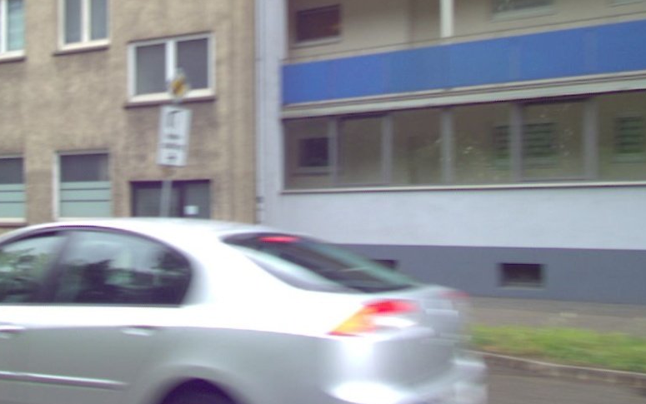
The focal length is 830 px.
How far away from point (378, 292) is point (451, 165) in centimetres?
1254

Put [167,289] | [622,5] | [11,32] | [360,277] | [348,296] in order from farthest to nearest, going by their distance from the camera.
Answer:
[11,32], [622,5], [167,289], [360,277], [348,296]

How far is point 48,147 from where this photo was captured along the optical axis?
54.2 ft

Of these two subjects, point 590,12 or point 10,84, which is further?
point 10,84

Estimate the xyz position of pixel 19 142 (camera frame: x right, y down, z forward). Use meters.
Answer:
(-6.38, -1.24, 16.79)

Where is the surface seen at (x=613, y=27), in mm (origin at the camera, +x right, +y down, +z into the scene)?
(4345, -2595, 13714)

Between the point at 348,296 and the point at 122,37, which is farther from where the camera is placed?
the point at 122,37

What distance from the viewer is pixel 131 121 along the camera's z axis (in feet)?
52.0

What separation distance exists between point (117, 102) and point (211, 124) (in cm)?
216

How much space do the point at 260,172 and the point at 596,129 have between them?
232 inches

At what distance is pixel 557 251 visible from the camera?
45.9ft

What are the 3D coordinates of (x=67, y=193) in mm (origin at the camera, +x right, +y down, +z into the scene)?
(-5233, -173, 16530)

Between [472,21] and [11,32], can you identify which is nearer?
[472,21]

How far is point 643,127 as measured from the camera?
49.2 ft

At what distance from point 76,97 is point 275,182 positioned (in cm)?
437

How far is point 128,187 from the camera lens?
1593 cm

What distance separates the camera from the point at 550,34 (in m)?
14.1

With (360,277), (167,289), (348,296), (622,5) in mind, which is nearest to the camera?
(348,296)

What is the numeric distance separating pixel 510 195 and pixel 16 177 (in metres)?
9.89

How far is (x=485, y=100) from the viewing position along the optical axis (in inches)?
570

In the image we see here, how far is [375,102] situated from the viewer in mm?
15451

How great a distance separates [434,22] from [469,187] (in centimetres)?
366

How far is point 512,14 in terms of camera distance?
15.9m
